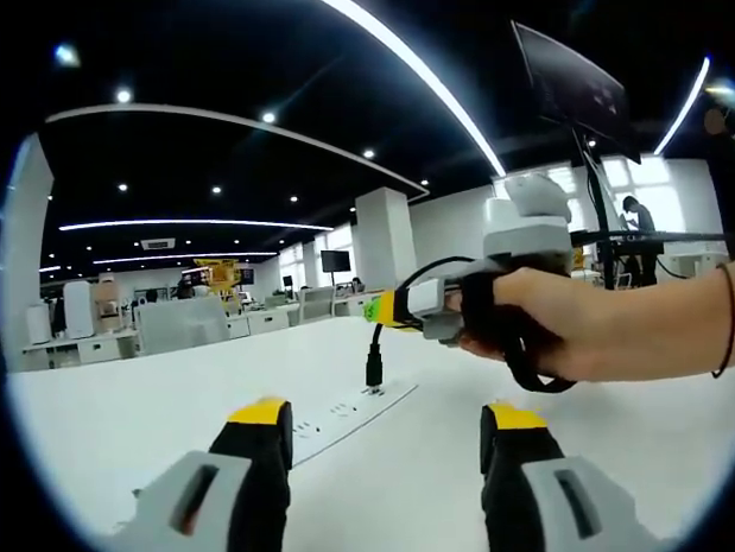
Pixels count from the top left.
How far from the camera would you say the surface at x=423, y=236 is? (Unit: meters)
I'd say 5.23 meters.

How far away from the viewer does the surface at x=267, y=210 sit? (Unit: meters)
Roughly 4.70 meters.

Can you see the USB connector?
yep

Quick one: the surface at x=270, y=251 or the white socket strip, which is farther out from the camera?
the surface at x=270, y=251

